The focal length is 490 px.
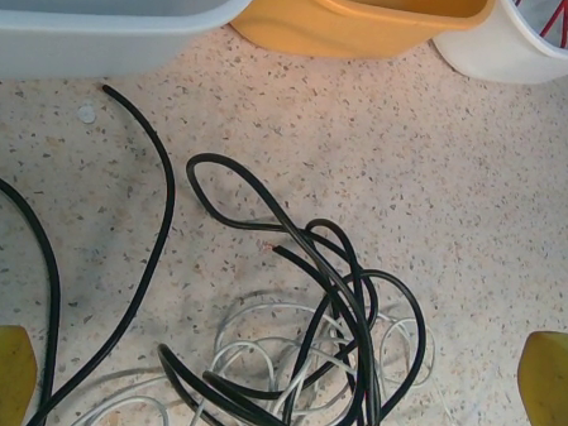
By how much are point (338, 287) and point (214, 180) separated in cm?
8.3

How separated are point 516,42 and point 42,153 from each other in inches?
10.44

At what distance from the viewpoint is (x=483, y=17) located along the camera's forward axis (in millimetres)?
252

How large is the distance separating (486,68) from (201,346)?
25.7cm

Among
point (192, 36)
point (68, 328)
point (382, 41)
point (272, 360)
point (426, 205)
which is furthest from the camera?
point (426, 205)

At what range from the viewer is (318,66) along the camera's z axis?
27.3 centimetres

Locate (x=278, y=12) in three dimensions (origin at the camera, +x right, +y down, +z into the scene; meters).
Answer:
(-0.002, -0.089, 0.212)

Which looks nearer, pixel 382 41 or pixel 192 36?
pixel 192 36

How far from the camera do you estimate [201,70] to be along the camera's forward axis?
231 mm

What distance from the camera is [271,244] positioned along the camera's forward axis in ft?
0.764

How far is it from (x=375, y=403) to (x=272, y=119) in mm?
140

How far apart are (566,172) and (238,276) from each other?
11.93 inches

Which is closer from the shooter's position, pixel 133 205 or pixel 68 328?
pixel 68 328

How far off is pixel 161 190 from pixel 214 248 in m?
0.034

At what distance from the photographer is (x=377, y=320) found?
0.846 feet

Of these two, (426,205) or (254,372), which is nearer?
(254,372)

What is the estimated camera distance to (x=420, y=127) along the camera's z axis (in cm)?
30.9

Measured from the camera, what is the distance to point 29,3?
19.0 cm

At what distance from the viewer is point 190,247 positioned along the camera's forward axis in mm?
211

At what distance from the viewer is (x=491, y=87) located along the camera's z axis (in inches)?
14.24

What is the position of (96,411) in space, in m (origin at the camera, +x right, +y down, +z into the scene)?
(-0.065, 0.069, 0.172)

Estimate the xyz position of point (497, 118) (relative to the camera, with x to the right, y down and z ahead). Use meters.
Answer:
(0.155, -0.069, 0.358)

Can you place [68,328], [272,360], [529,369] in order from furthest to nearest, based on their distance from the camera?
[272,360], [68,328], [529,369]
